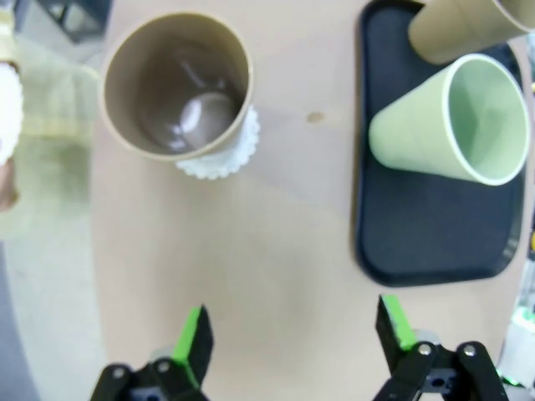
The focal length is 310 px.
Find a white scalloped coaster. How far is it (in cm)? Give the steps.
Position in the image: (214, 166)
Opposite edges: (195, 176), (259, 126)
Span in the image = √((259 - 195)² + (176 - 126)²) = 81 px
Physical span ≈ 8.2 cm
Depth = focal length · physical span / span in the image = 310 · 8.2 / 81 = 31.4 cm
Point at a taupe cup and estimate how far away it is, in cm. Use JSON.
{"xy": [177, 89], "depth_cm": 24.5}
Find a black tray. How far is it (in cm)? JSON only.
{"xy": [430, 229], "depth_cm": 32.0}
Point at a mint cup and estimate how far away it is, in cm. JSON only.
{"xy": [460, 127], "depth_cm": 22.2}
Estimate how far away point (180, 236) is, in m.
0.308
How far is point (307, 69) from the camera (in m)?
0.295
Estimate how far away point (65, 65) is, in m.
0.429
